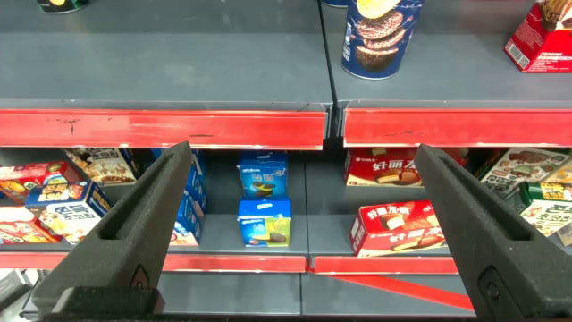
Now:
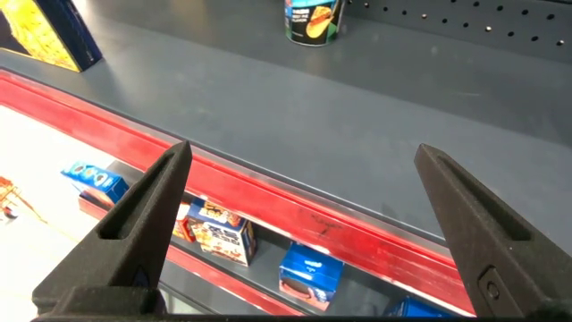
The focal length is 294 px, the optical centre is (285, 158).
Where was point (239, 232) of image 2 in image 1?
[83, 201]
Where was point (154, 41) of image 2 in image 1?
out of view
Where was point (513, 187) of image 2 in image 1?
[208, 64]
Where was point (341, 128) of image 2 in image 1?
[79, 60]
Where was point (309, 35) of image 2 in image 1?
[53, 0]
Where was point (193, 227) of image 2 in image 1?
[42, 219]
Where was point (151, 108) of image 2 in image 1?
out of view
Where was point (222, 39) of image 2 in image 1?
out of view
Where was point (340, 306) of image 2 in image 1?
[212, 241]
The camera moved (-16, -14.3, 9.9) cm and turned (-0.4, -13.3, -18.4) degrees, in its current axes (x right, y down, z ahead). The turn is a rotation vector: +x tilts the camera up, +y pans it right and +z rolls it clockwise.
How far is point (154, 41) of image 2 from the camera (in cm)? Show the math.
Match in image 1: out of view, so can't triangulate
Estimated depth: about 35.9 cm
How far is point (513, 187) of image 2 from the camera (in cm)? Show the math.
Match in image 1: (208, 64)
Lens distortion: small
With the camera's turn undone = (208, 64) rotated by (0.4, 13.3, 18.4) degrees = (310, 55)
Shift in x = 310 - 513 = -203 px
Pixels from centre = 310 - 285 = 25 px
Depth = (focal length * move right - pixels from centre * move ahead) / shift = (294 * (-16) - 25 * 9.9) / (-203) = (-4704 - 247.5) / (-203) = -4951.5 / (-203) = 24.4 cm
